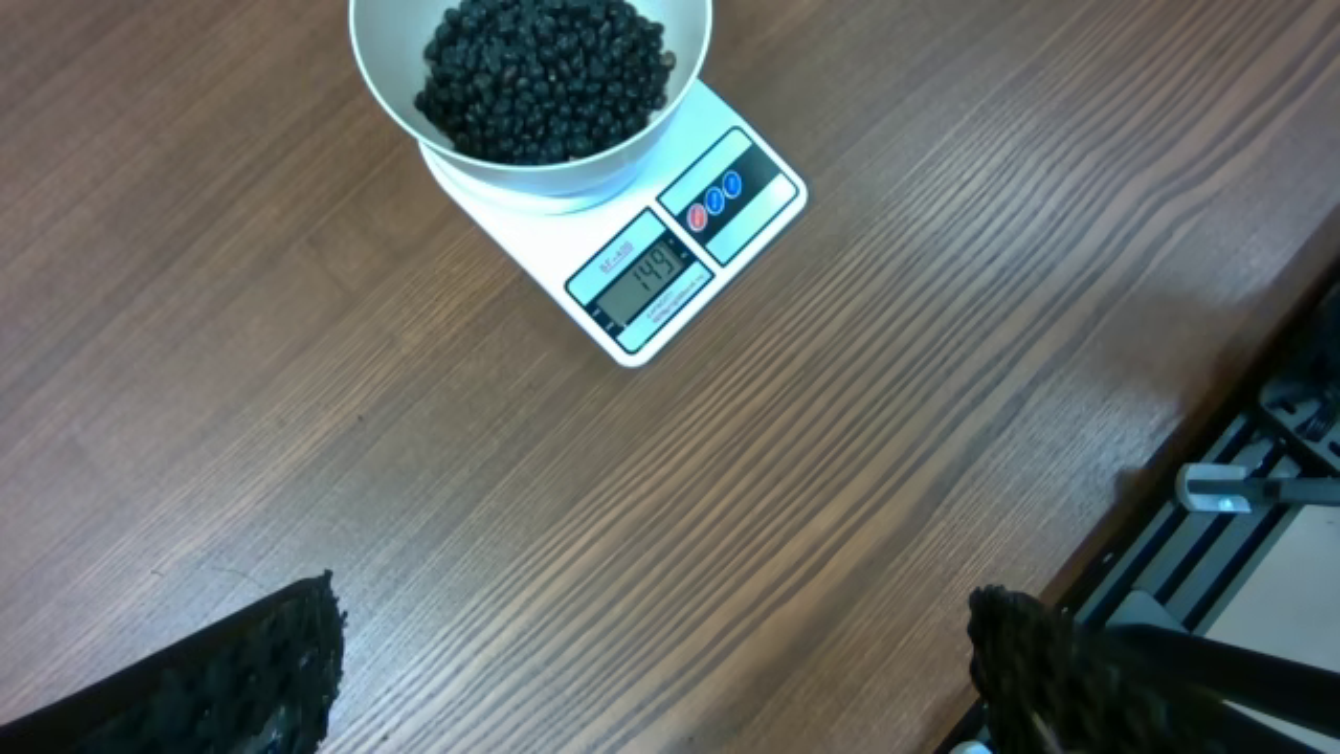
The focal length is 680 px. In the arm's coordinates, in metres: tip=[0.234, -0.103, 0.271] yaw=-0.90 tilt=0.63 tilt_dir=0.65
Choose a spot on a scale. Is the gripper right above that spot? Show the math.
Scale: pixel (635, 248)
Going straight down, the gripper lands at: (659, 529)
Gap right in the image ≈ -0.016 m
Gap up in the image ≈ 0.154 m
Image right, in the arm's axes = (cos(yaw), sin(yaw)) = (cos(-0.90), sin(-0.90)) = (0.622, -0.783)
Image up, in the arm's axes = (-sin(yaw), cos(yaw)) = (0.783, 0.622)
Move = gap right · image right + gap up · image up = -0.016 · (0.622, -0.783) + 0.154 · (0.783, 0.622) = (0.111, 0.108) m
New position = tip + move = (0.234, -0.103) + (0.111, 0.108) = (0.345, 0.005) m
Length of the move = √(0.111² + 0.108²) = 0.155 m
Lined up (within 0.02 m)? 0.155 ≥ 0.02, so no
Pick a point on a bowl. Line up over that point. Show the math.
Bowl: pixel (392, 74)
Going straight down, the gripper lands at: (659, 529)
Gap right in the image ≈ -0.134 m
Gap up in the image ≈ 0.219 m
Image right, in the arm's axes = (cos(yaw), sin(yaw)) = (cos(-0.90), sin(-0.90)) = (0.622, -0.783)
Image up, in the arm's axes = (-sin(yaw), cos(yaw)) = (0.783, 0.622)
Move = gap right · image right + gap up · image up = -0.134 · (0.622, -0.783) + 0.219 · (0.783, 0.622) = (0.088, 0.241) m
New position = tip + move = (0.234, -0.103) + (0.088, 0.241) = (0.322, 0.138) m
Length of the move = √(0.088² + 0.241²) = 0.257 m
Lined up to begin with (within 0.02 m)? 0.257 ≥ 0.02, so no
